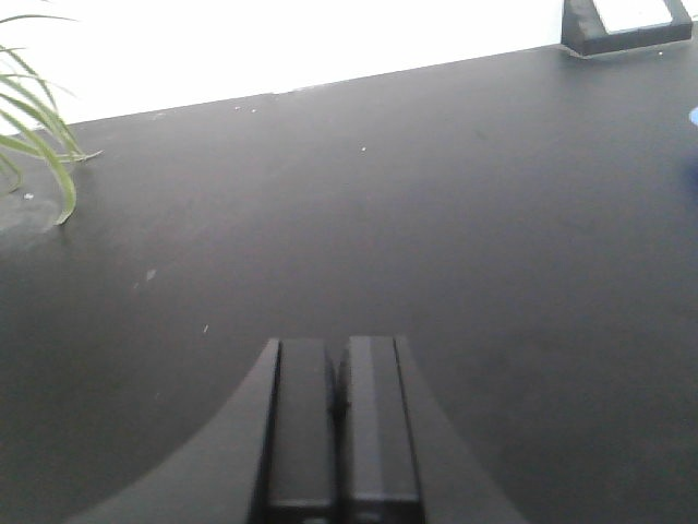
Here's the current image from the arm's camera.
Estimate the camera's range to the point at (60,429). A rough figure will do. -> around 32 centimetres
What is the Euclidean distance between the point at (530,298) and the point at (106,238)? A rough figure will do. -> around 39 centimetres
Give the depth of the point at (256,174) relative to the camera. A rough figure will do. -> around 59 centimetres
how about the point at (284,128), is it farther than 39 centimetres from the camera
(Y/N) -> Y
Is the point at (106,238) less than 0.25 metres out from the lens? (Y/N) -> N
